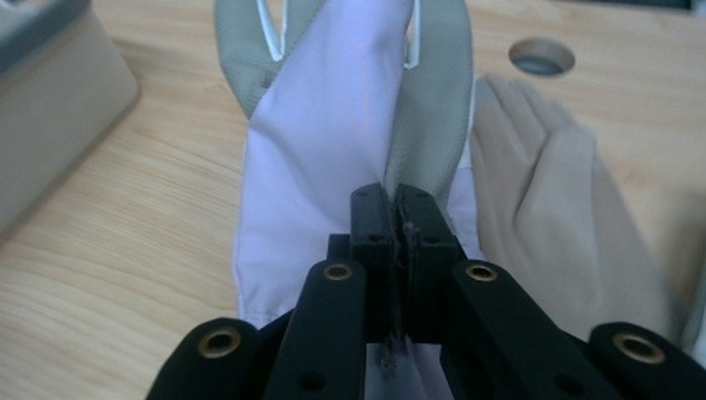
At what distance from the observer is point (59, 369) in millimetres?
187

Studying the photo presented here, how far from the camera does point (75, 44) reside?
0.761 ft

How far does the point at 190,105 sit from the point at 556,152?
0.864ft

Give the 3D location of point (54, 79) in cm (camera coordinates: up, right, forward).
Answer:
(7.6, -18.8, 22.7)

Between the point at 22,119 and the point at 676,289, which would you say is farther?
the point at 22,119

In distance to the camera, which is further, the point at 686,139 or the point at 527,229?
the point at 686,139

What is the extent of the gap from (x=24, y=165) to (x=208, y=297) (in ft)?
0.493

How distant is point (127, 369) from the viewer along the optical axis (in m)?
0.184

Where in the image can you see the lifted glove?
(333, 125)

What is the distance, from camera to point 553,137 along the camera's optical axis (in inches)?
8.43

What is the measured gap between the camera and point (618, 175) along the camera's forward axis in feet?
0.726

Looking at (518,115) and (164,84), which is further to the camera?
(164,84)

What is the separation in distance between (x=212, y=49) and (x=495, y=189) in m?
0.271

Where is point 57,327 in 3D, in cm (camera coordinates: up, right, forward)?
(-7.1, -16.3, 19.8)

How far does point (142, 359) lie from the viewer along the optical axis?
0.610ft

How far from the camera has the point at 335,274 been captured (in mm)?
70

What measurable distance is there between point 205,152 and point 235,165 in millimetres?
28

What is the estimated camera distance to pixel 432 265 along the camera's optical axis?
0.240ft
